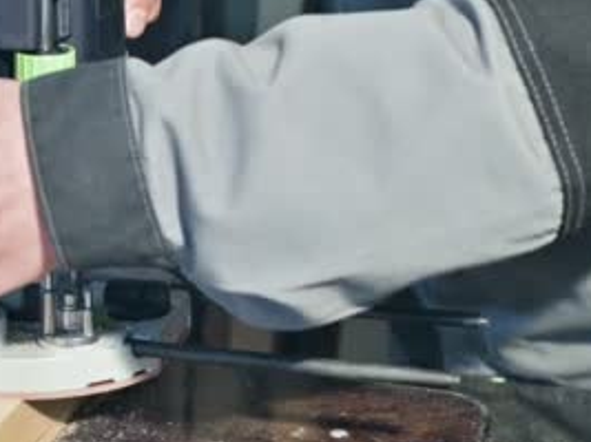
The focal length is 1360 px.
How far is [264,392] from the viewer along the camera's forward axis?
1.04 m

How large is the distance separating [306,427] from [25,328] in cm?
21

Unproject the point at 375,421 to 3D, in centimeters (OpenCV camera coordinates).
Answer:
(6, 14, 100)

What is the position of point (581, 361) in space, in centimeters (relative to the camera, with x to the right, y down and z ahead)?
(20, 10, 100)

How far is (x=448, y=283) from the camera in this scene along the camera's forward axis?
1065 mm

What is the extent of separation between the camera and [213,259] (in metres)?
0.77

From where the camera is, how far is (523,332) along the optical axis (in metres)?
1.02

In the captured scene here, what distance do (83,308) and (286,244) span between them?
24 centimetres

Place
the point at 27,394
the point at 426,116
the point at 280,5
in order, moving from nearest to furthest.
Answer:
the point at 426,116 < the point at 27,394 < the point at 280,5

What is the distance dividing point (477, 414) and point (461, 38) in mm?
347

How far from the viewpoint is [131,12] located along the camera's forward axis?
109 centimetres

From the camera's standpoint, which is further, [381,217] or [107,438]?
[107,438]

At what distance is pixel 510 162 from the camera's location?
2.48ft

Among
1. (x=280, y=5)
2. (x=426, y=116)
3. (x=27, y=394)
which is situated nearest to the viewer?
(x=426, y=116)

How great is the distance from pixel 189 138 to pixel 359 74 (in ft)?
0.33

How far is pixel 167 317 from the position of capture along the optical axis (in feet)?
3.36

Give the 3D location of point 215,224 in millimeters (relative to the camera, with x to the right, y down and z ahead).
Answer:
(-44, 2, 758)

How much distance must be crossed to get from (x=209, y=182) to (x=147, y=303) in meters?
0.29

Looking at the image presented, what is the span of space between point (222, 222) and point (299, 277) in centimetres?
6

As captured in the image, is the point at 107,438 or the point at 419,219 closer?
the point at 419,219

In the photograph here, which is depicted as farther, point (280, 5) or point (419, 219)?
point (280, 5)

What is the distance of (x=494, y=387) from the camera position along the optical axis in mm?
1056

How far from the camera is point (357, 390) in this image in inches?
41.3
